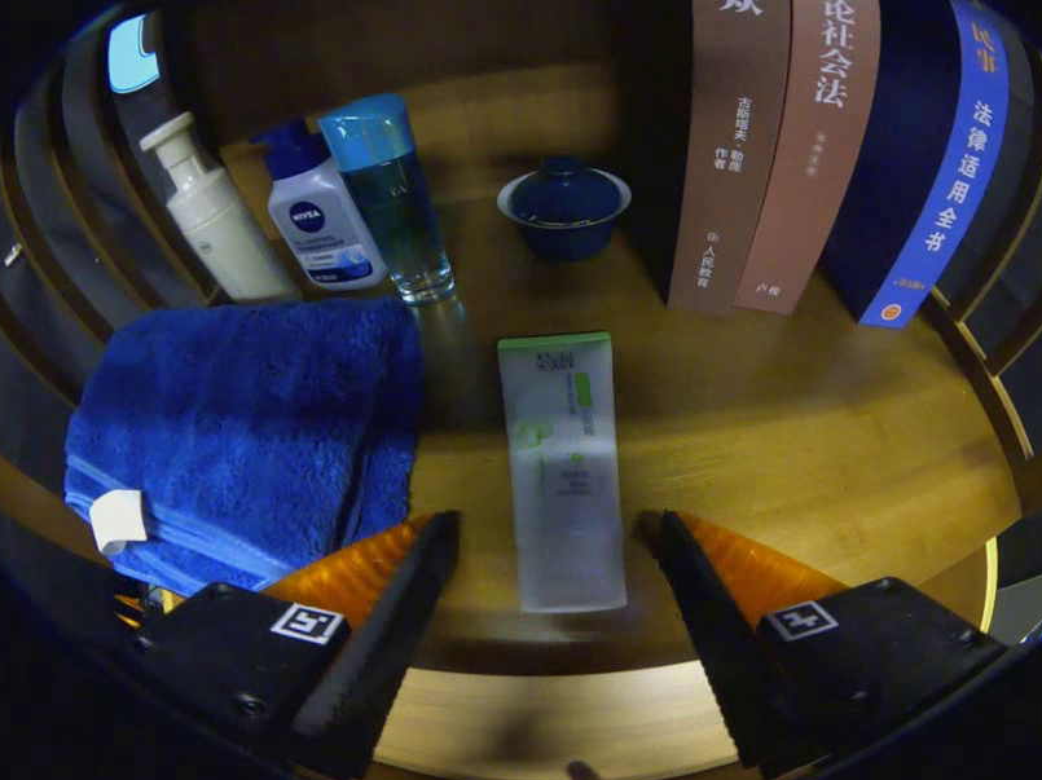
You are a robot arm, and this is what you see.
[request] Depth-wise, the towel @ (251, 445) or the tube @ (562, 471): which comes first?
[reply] The towel
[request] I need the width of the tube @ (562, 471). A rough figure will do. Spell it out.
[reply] Four centimetres
